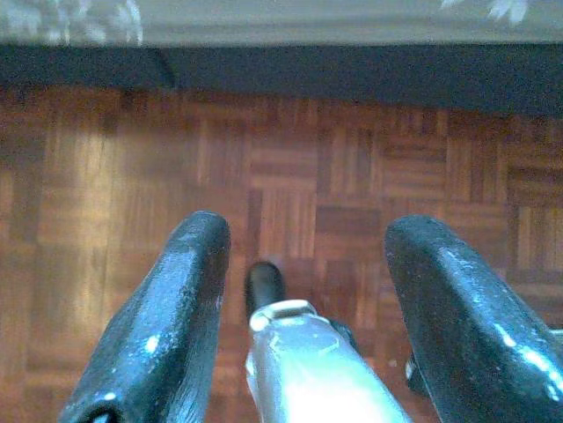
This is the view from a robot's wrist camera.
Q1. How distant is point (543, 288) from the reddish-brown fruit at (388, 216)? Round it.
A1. No reddish-brown fruit visible

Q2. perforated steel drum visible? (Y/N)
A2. N

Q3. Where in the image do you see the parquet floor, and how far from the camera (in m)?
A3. (106, 220), 0.65 meters

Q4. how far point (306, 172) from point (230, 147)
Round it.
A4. 0.15 meters

